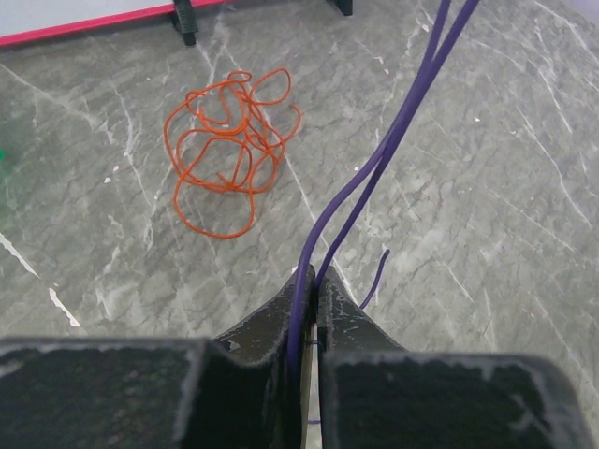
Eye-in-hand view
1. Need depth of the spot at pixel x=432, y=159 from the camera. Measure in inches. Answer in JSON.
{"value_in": 13.0}
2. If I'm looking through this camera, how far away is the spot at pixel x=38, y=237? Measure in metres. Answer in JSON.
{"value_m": 0.267}
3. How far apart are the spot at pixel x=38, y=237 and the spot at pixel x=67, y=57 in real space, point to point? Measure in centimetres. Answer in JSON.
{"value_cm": 15.7}
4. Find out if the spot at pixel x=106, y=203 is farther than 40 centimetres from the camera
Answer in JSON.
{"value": false}
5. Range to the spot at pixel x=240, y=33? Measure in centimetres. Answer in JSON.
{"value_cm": 37.1}
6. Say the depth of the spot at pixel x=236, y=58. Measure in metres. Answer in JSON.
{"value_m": 0.356}
